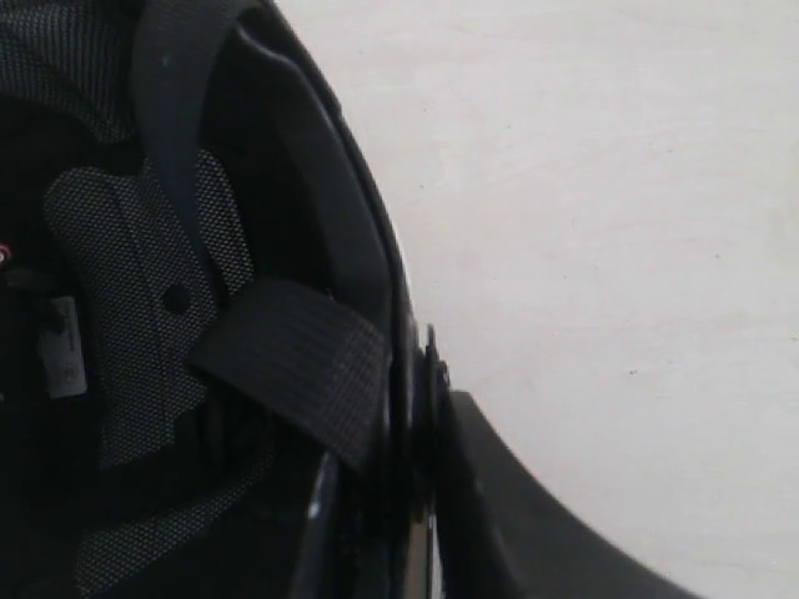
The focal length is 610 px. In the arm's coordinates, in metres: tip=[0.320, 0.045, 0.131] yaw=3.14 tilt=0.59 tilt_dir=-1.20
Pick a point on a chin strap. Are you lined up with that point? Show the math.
Chin strap: at (294, 356)
Where the gripper would land: (394, 435)
Gap right in the image ≈ -0.013 m
Gap up in the image ≈ 0.014 m
Image right, in the arm's axes = (cos(yaw), sin(yaw)) = (cos(3.14), sin(3.14)) = (-1.000, 0.002)
Image up, in the arm's axes = (-sin(yaw), cos(yaw)) = (-0.002, -1.000)
Move = gap right × image right + gap up × image up = -0.013 × (-1.000, 0.002) + 0.014 × (-0.002, -1.000) = (0.013, -0.014) m
New position = tip + move = (0.320, 0.045) + (0.013, -0.014) = (0.333, 0.031) m
Distance to move = √(0.013² + (-0.014)²) = 0.019 m
Lined up (within 0.02 m)? 0.019 < 0.02, so yes
